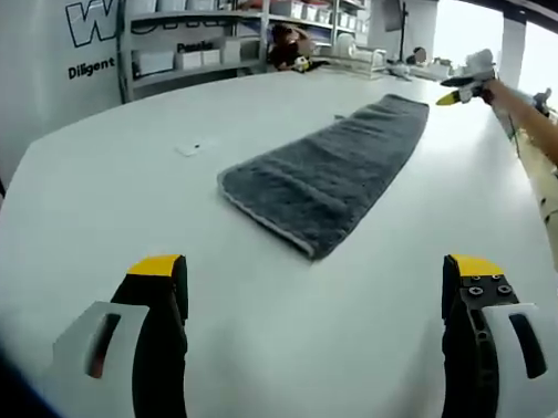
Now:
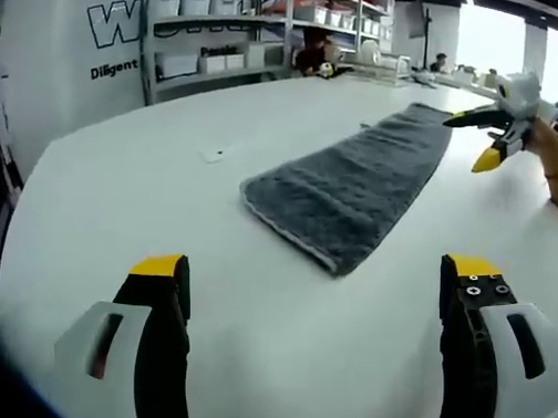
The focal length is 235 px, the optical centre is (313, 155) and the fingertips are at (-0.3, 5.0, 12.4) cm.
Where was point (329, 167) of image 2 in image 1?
[304, 157]
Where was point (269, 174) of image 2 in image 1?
[245, 164]
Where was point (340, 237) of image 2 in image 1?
[317, 222]
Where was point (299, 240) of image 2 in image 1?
[276, 226]
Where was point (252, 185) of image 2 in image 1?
[229, 176]
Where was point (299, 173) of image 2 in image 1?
[275, 163]
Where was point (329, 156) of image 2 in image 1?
[304, 146]
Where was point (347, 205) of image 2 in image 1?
[322, 191]
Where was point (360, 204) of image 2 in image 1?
[334, 190]
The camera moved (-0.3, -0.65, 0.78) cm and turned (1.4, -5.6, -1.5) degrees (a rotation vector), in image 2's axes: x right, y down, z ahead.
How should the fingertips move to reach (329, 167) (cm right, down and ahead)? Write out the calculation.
Match in image 1: (304, 157)
Lens distortion: small
Corrected for the turn = (304, 157) rotated by (-1.4, 5.6, 1.5) degrees = (327, 163)
Shift in y = 163 - 167 = -4 px, too small to triangulate
Depth by eye ≈ 35.4 cm
Right of the camera = (x - centre x) · depth / focal length = (329 - 313) · 35.4 / 235 = 2.4 cm
Down from the camera = (y - centre y) · depth / focal length = (167 - 155) · 35.4 / 235 = 1.8 cm
From the fingertips = (right, down, depth) - fingertips = (2.4, 1.8, 35.4) - (-0.3, 5.0, 12.4) = (2.7, -3.2, 23.0) cm
Would closing now pinch that exact spot? no
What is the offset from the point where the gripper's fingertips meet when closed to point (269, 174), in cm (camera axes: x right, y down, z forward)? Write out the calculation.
Match in image 1: (245, 164)
Lens distortion: small
Corrected for the turn = (245, 164) rotated by (-1.4, 5.6, 1.5) degrees = (269, 168)
Shift in y = 168 - 174 = -6 px, too small to triangulate
Depth by eye ≈ 32.1 cm
Right of the camera = (x - centre x) · depth / focal length = (269 - 313) · 32.1 / 235 = -6.0 cm
Down from the camera = (y - centre y) · depth / focal length = (174 - 155) · 32.1 / 235 = 2.6 cm
From the fingertips = (right, down, depth) - fingertips = (-6.0, 2.6, 32.1) - (-0.3, 5.0, 12.4) = (-5.7, -2.4, 19.7) cm
Would closing now pinch that exact spot? no
